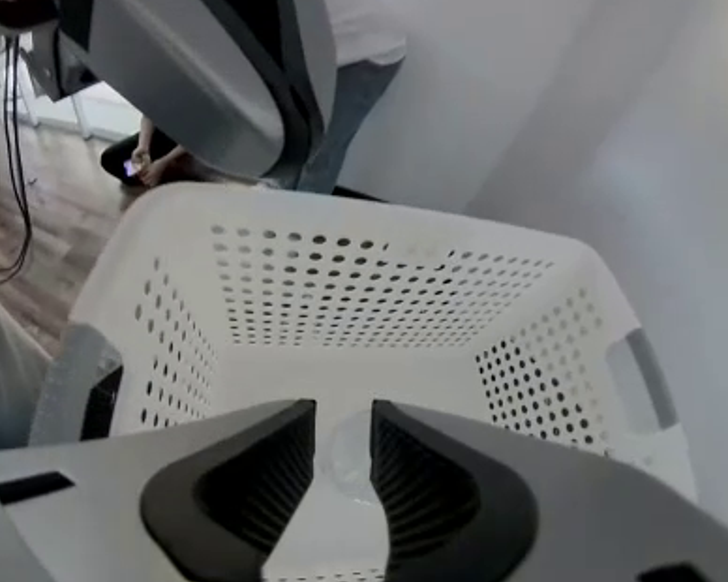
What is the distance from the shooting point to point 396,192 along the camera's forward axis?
57.74 inches

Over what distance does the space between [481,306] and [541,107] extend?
1109 mm

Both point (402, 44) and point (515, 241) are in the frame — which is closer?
point (515, 241)

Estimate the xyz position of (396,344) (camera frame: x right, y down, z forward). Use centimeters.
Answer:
(3.9, 6.4, 33.6)

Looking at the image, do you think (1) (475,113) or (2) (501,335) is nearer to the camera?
(2) (501,335)

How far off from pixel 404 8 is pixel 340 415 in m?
1.26

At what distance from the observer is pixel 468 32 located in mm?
779

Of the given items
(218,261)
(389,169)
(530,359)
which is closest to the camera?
(218,261)

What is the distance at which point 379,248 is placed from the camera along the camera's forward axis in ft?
0.66

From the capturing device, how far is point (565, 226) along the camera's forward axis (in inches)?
27.62

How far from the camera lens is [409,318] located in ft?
0.95

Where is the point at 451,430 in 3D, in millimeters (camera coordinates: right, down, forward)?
(27, 43, 83)

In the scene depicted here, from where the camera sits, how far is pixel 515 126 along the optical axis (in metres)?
1.04

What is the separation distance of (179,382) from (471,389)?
13.41 inches

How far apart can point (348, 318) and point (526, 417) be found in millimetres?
237

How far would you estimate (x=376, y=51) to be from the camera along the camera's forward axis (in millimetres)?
657

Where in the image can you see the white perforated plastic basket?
(363, 286)

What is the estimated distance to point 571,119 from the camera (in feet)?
2.35

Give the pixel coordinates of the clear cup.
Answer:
(342, 474)
